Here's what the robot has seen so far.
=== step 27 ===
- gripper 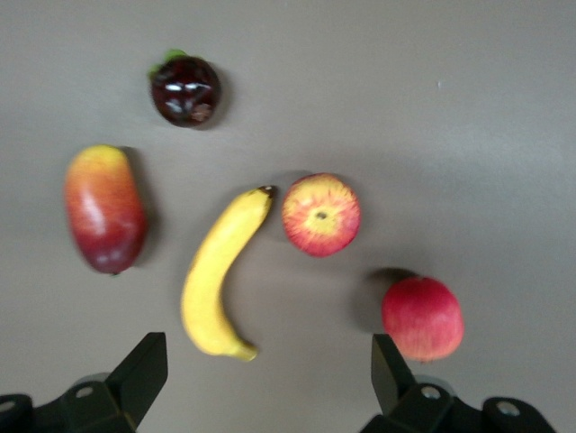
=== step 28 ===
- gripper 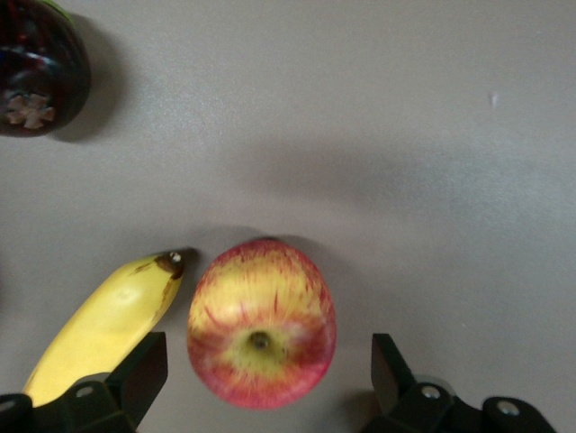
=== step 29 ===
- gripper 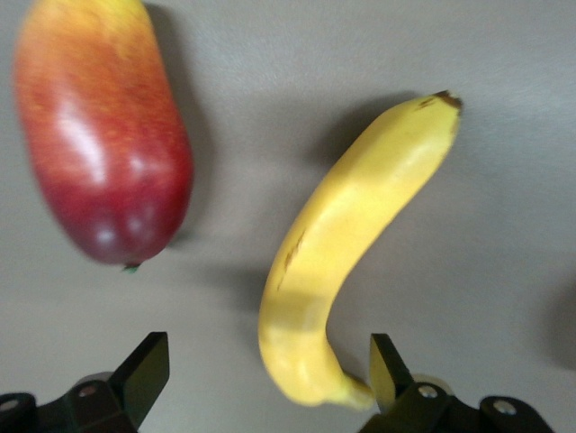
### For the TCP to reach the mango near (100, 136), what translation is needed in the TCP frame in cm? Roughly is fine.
Relative to the gripper's fingertips, the mango near (100, 136) is positioned 6 cm left, 10 cm up and 2 cm back.

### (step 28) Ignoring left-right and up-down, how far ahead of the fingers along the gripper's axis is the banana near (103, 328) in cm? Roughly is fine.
The banana near (103, 328) lies ahead of the gripper tips, along the gripper axis, by 1 cm.

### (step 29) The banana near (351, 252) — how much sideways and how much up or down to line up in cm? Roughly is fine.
The gripper is lined up with the banana near (351, 252) once it moves 4 cm right and 5 cm up.

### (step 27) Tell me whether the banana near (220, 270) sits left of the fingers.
yes

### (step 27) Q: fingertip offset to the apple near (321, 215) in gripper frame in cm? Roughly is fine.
In the tool frame, the apple near (321, 215) is offset from the fingertips by 4 cm right, 5 cm up and 14 cm forward.

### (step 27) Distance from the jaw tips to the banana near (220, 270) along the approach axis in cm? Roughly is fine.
Only counting the approach direction, the banana near (220, 270) is forward of the fingertip plane by 17 cm.

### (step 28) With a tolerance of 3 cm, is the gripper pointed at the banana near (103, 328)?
no

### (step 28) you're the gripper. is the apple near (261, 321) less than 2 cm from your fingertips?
no

